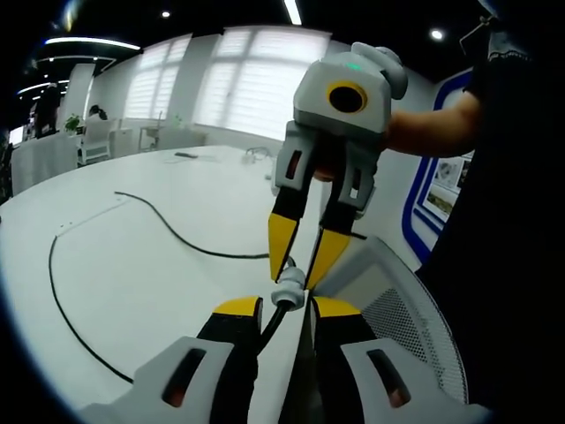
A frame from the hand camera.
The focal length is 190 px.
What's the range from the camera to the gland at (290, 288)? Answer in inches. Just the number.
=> 4.8
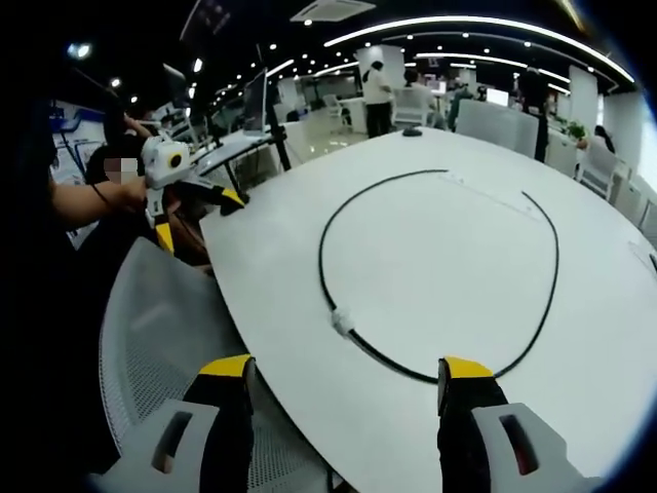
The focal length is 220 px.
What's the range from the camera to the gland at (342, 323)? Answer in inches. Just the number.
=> 10.1
